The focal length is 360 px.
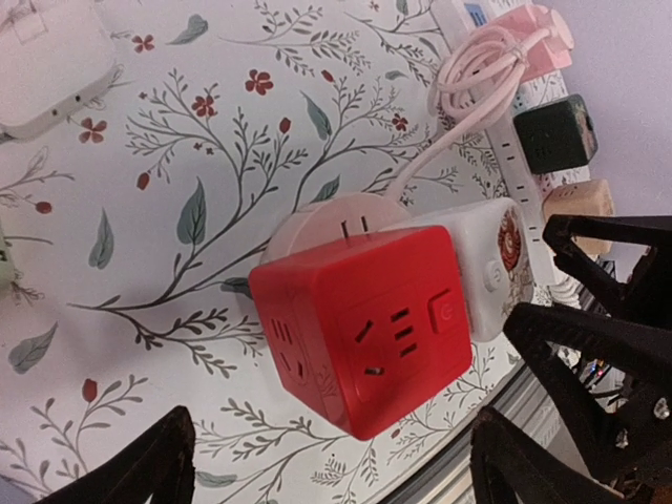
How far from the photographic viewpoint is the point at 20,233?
0.381 ft

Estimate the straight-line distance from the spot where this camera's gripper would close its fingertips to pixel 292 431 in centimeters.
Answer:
10.5

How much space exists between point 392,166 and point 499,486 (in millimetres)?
197

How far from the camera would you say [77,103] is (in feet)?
0.42

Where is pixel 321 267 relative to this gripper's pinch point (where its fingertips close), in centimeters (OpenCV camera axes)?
(-0.3, -4.7, 0.7)

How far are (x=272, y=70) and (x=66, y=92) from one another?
0.373 ft

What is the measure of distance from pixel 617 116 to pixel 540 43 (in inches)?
15.84

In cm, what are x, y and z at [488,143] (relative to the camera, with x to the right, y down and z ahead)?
(14.6, -9.7, 30.3)

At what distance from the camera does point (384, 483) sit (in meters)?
0.21

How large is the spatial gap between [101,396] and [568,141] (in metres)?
0.36

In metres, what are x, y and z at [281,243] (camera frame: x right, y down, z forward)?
(-0.024, -0.002, 0.168)

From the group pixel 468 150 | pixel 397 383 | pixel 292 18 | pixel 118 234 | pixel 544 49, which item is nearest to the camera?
pixel 397 383

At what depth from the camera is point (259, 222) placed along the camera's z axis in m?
0.18

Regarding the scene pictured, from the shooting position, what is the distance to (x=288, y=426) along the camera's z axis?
180 millimetres

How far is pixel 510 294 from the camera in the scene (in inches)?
5.75

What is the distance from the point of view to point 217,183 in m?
0.17

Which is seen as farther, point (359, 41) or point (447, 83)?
point (447, 83)

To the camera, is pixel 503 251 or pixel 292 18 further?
pixel 292 18

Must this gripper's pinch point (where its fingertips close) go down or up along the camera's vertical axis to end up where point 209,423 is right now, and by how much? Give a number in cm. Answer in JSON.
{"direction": "down", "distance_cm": 3.6}

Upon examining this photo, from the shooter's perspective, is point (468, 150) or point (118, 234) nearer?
point (118, 234)

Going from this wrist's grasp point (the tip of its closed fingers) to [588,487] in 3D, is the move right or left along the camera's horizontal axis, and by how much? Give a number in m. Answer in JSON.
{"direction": "right", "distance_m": 0.052}

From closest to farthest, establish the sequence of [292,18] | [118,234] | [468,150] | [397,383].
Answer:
[397,383], [118,234], [292,18], [468,150]

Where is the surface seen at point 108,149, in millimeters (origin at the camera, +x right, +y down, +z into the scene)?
(-104, -45, 140)

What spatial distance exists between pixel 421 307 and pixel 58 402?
16.2 cm

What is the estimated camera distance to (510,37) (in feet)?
0.67

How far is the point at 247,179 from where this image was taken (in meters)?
0.18

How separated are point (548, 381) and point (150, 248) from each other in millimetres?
173
